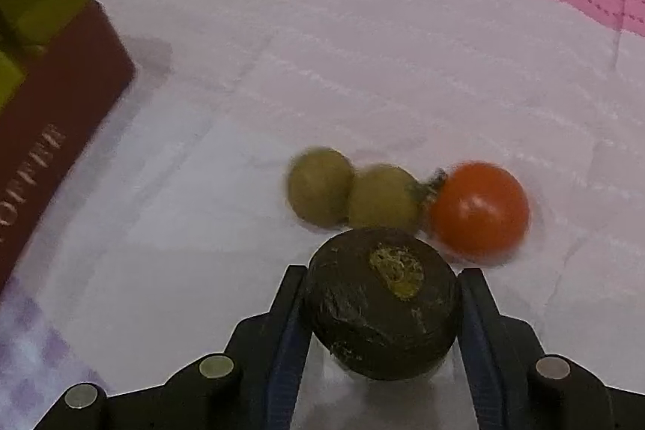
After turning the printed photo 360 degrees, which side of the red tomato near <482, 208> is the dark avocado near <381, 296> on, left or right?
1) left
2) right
1) left
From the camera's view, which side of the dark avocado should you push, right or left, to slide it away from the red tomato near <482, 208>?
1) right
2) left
1) right
